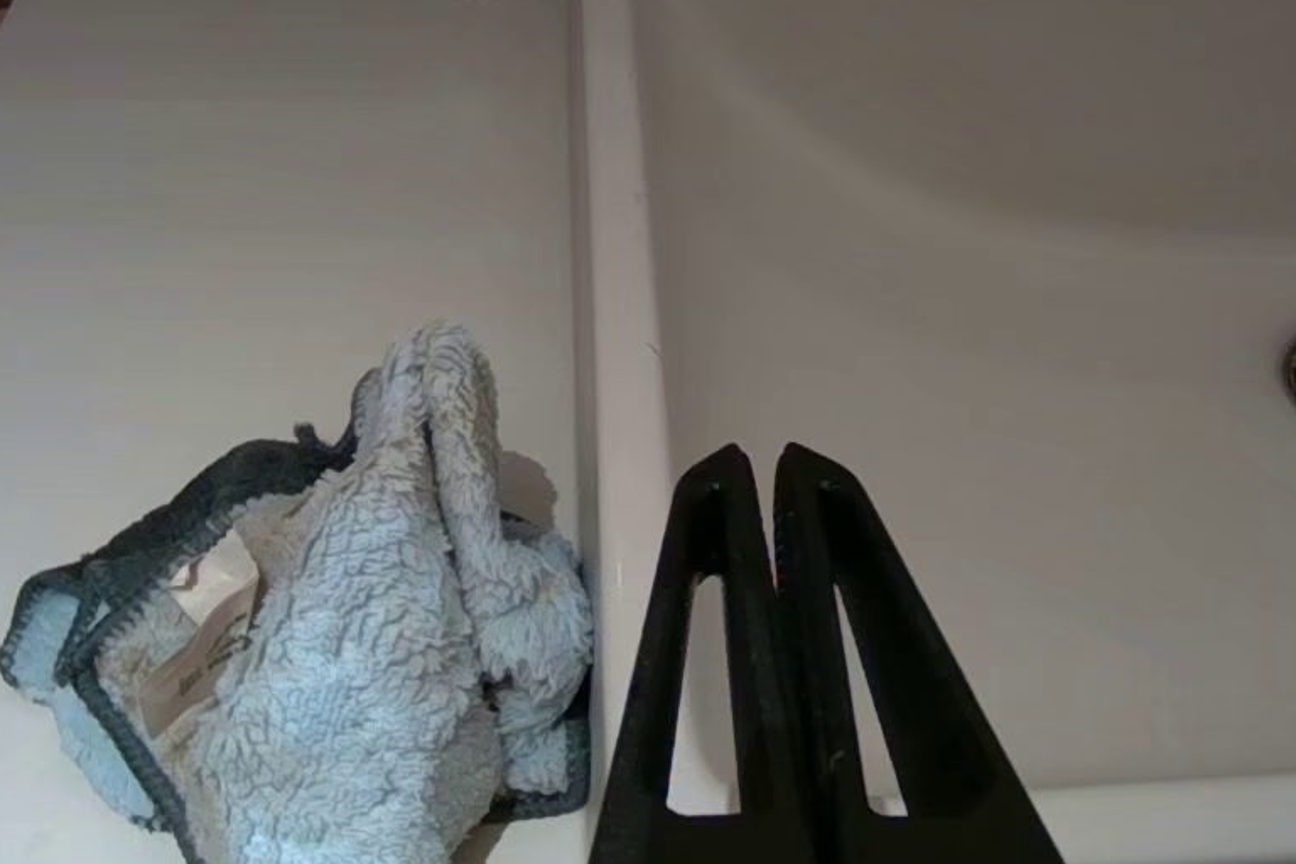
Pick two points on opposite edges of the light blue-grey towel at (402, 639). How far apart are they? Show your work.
Actual size ≈ 11.7 cm
Edge pixels: (125, 819), (563, 536)
Apparent size = √((563 − 125)² + (819 − 536)²) = 521 px
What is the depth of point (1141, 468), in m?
0.365
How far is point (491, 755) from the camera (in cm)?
22.2
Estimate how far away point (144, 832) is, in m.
0.245
